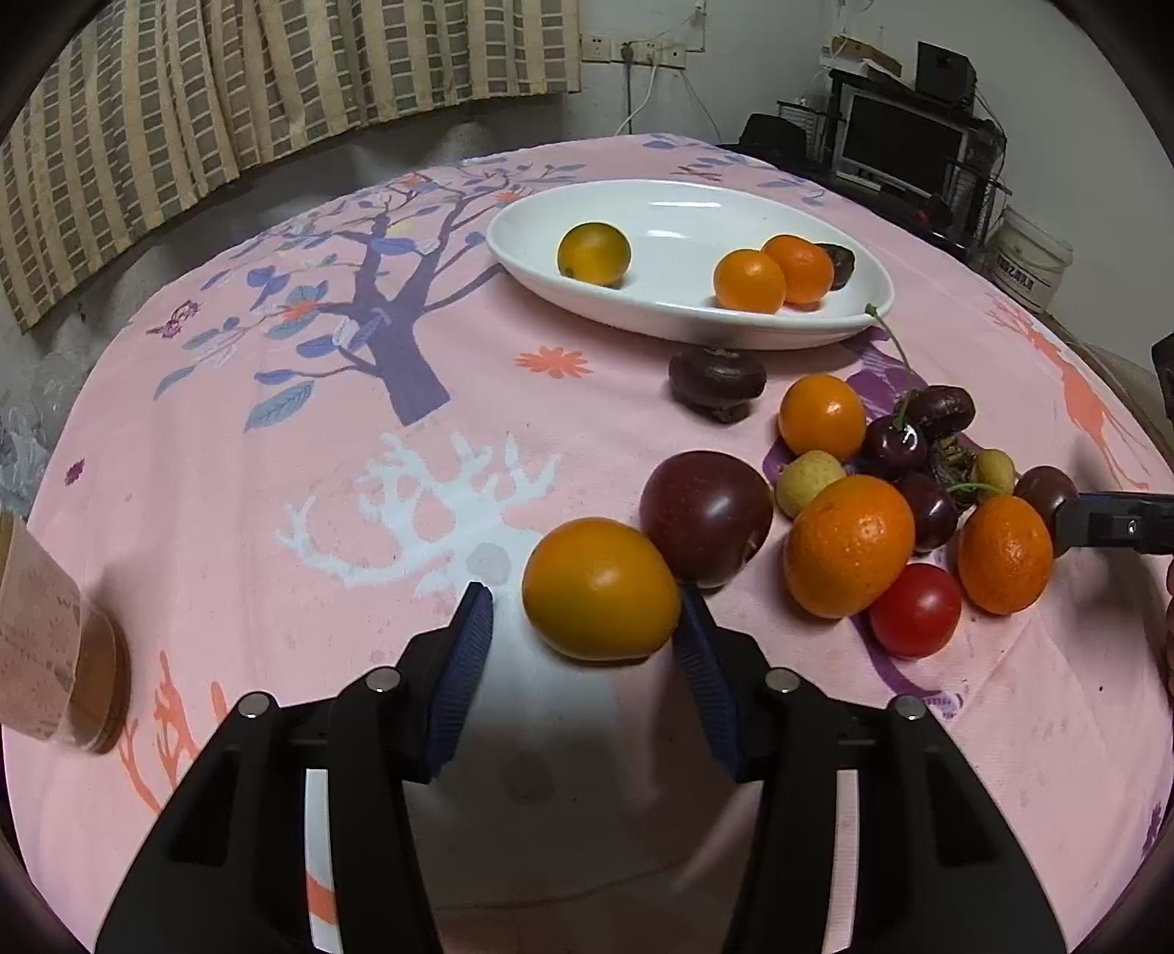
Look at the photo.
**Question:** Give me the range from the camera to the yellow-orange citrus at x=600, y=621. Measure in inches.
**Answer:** Around 3.9 inches.

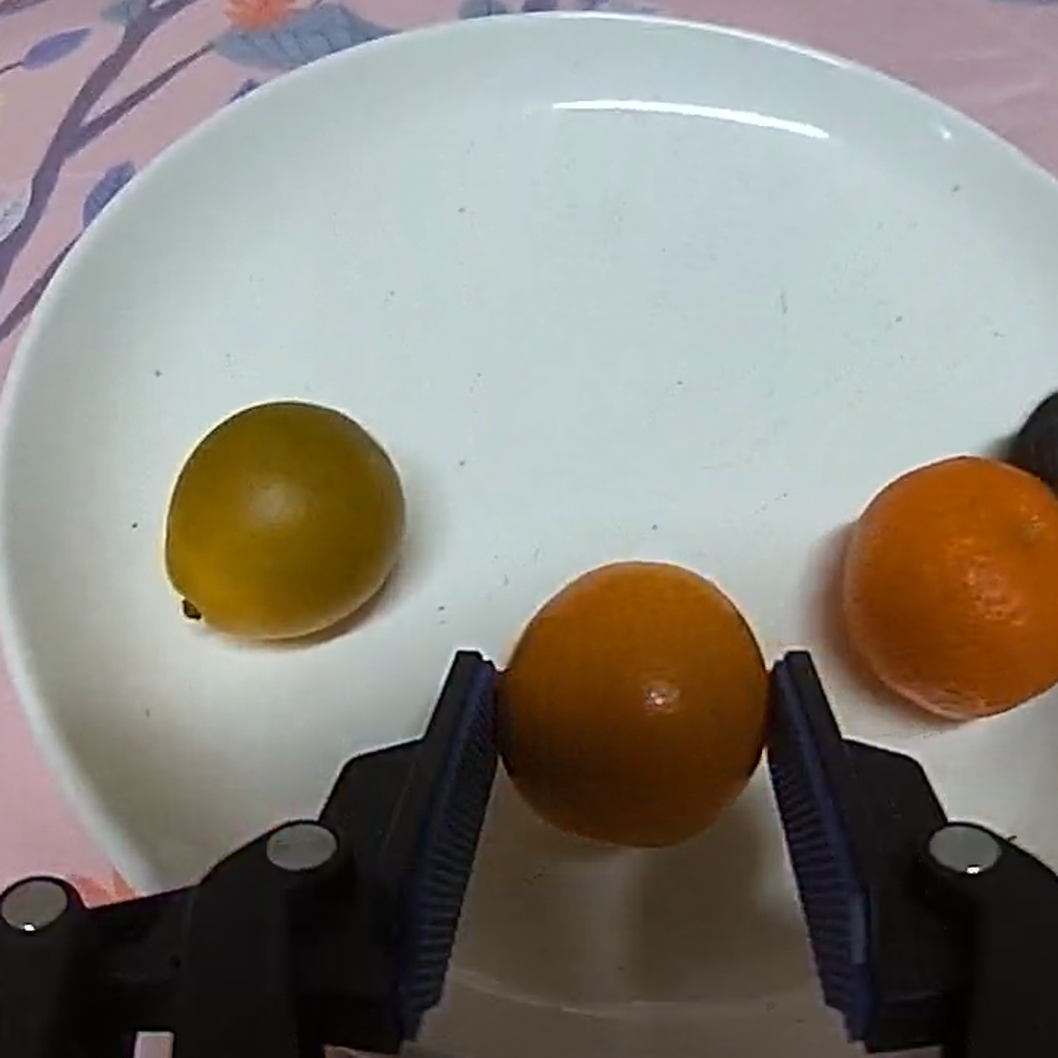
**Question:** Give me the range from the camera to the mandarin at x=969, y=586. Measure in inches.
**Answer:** Around 5.2 inches.

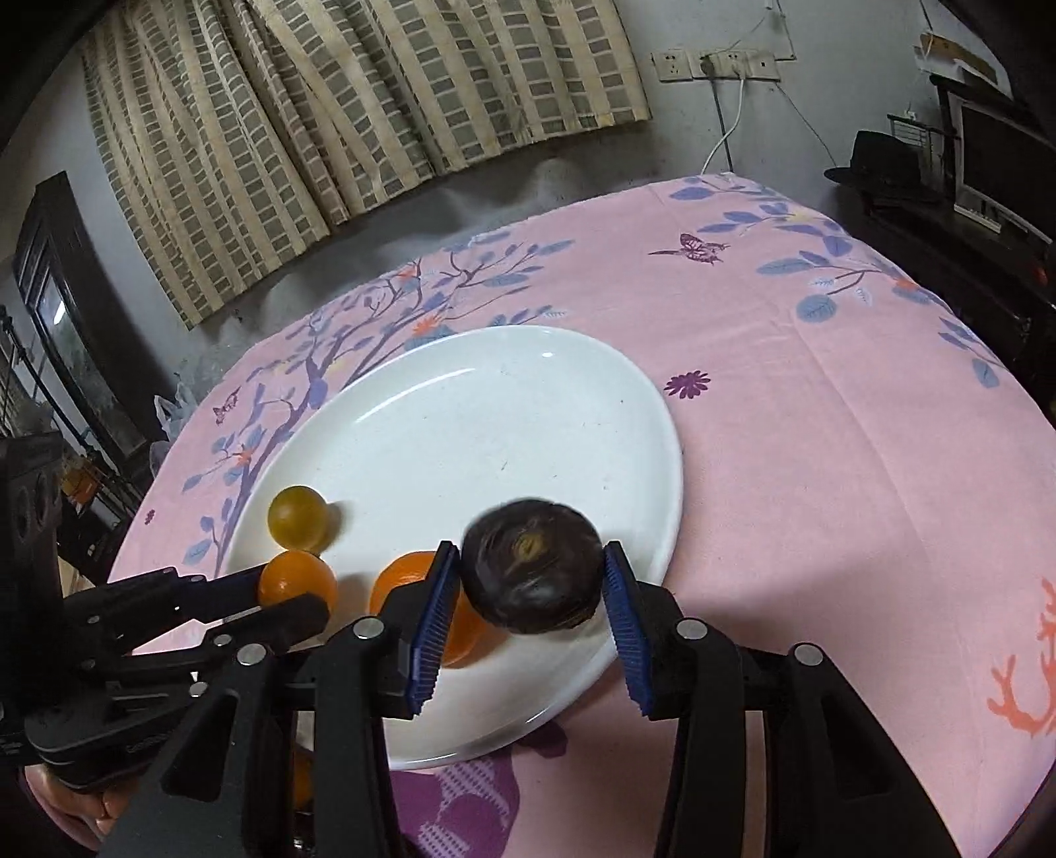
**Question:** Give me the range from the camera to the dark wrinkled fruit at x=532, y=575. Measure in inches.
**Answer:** Around 4.2 inches.

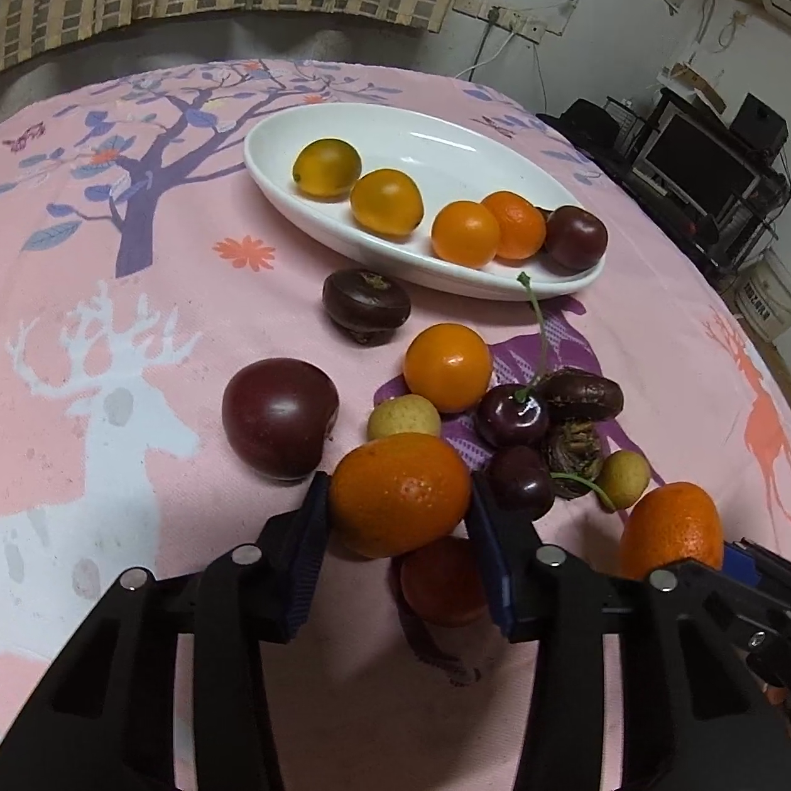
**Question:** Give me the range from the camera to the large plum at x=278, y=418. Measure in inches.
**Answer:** Around 4.2 inches.

